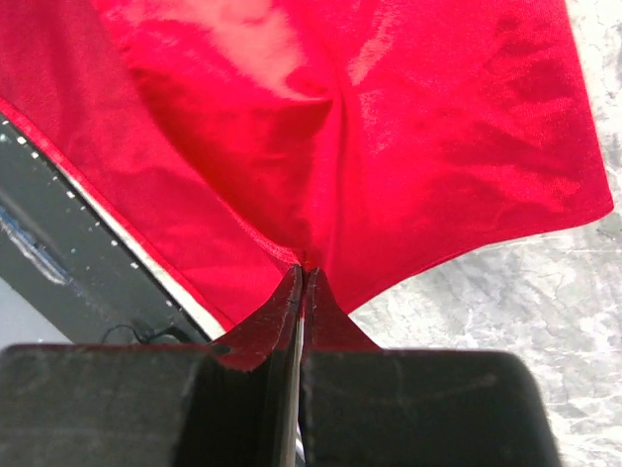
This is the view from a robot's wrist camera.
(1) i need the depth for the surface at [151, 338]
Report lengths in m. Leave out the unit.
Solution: 0.309
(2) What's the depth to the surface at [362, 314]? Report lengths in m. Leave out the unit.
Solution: 0.262
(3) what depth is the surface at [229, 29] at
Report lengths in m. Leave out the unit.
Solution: 0.190
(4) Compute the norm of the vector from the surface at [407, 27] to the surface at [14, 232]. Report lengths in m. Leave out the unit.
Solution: 0.292
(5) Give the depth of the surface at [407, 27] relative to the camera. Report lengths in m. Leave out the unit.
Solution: 0.173
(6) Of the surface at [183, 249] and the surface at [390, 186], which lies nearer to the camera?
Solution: surface at [390, 186]
